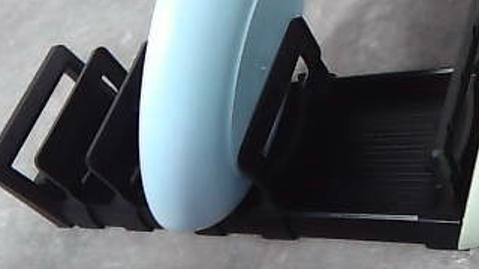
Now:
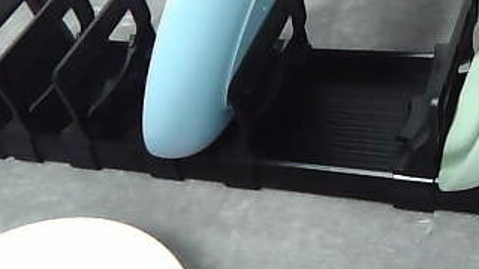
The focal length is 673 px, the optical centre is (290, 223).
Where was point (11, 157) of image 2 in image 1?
[76, 226]
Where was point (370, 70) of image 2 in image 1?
[396, 92]
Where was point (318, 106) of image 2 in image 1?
[347, 139]
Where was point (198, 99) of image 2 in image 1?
[200, 187]
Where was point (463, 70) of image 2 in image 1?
out of view
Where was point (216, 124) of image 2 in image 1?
[231, 194]
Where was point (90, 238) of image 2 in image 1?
out of view
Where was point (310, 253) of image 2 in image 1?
out of view
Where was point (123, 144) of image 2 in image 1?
hidden
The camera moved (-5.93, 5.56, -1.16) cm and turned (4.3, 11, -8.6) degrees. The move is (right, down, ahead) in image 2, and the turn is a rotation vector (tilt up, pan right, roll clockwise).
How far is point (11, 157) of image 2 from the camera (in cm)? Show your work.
Match in image 1: (76, 226)
Lens distortion: small
Corrected for the turn = (76, 226) rotated by (-4.3, -11, 8.6) degrees = (-79, 234)
Shift in x = -79 - 11 = -90 px
Pixels from centre = -79 - 290 = -369 px
Depth = (focal length × move right - pixels from centre × move ahead) / shift = (673 × (-5.93) - (-369) × (-1.16)) / (-90) = (-3990.89 - 428.04) / (-90) = -4418.93 / (-90) = 49.1 cm
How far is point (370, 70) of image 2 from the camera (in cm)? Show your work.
Match in image 1: (396, 92)
Lens distortion: small
Corrected for the turn = (396, 92) rotated by (-4.3, -11, 8.6) degrees = (280, 152)
Shift in x = 280 - 370 = -90 px
Pixels from centre = 280 - 290 = -10 px
Depth = (focal length × move right - pixels from centre × move ahead) / shift = (673 × (-5.93) - (-10) × (-1.16)) / (-90) = (-3990.89 - 11.6) / (-90) = -4002.49 / (-90) = 44.5 cm
